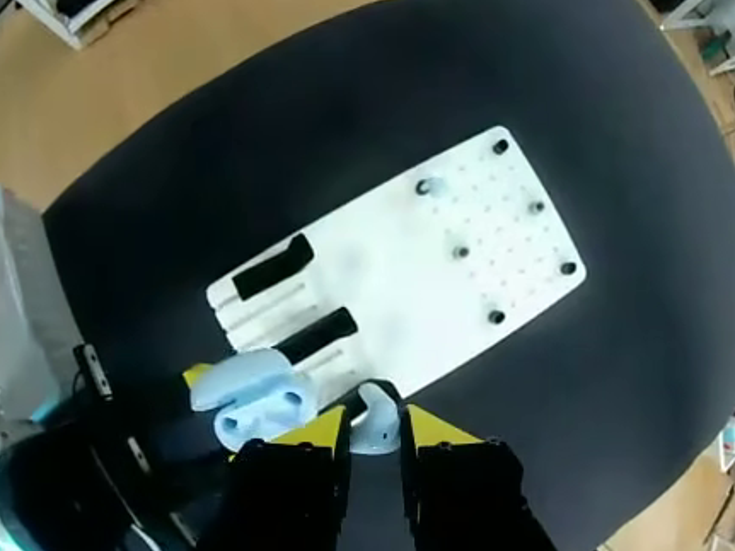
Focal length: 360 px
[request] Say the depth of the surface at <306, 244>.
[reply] 10.0 in
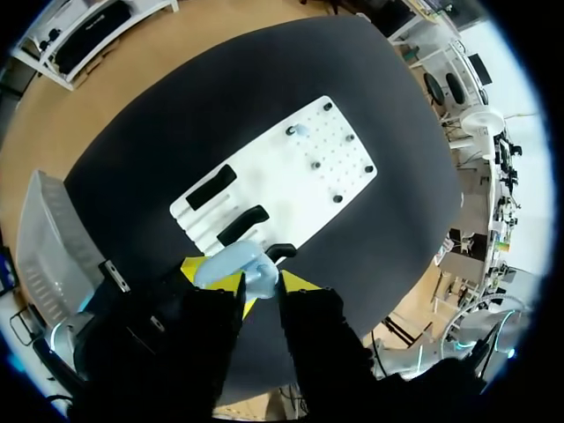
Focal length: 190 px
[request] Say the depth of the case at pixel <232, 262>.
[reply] 3.9 in
